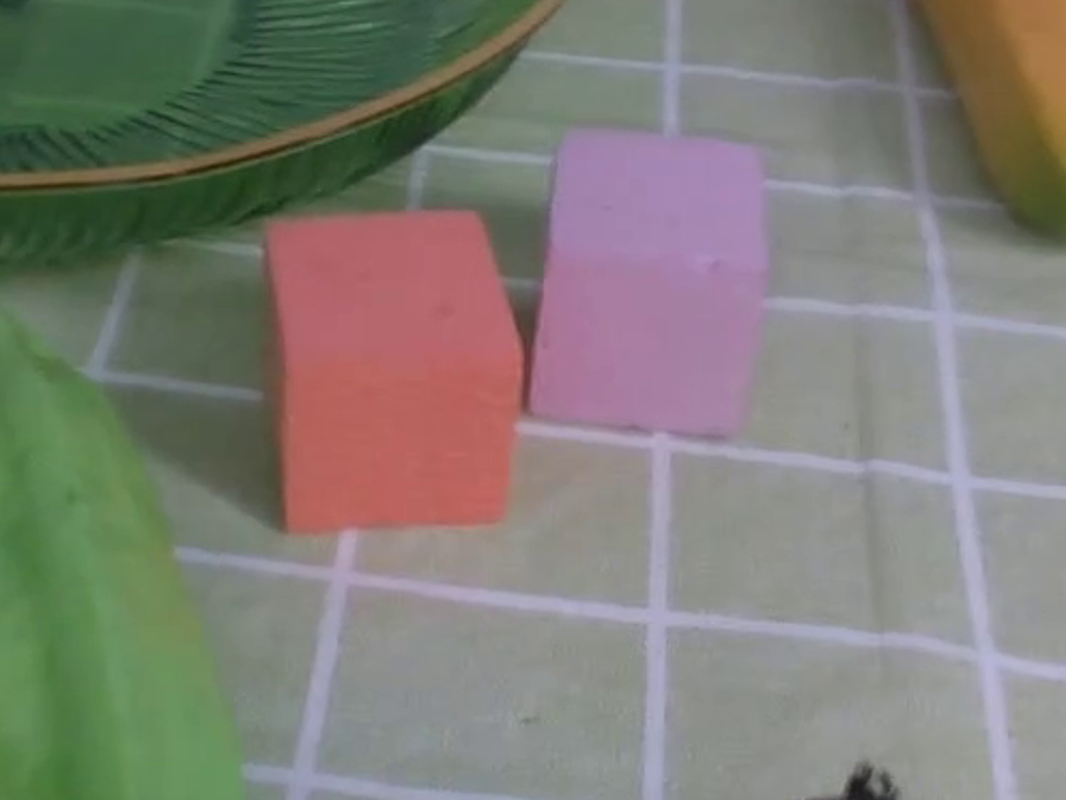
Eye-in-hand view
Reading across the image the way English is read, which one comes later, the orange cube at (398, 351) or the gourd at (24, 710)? The orange cube
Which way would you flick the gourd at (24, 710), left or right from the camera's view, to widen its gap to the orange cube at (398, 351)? Left
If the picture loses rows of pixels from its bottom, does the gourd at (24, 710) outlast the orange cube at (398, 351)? No
